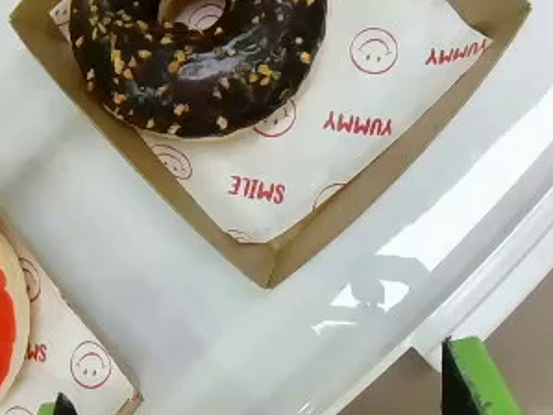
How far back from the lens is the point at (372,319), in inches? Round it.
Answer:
9 in or so.
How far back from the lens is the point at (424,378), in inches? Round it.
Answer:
9 in or so.
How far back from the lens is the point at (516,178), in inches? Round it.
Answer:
9 in or so.
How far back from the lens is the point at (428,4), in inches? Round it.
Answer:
9 in or so.
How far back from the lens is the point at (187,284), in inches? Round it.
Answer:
10 in or so.
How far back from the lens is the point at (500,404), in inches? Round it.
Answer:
4 in or so.
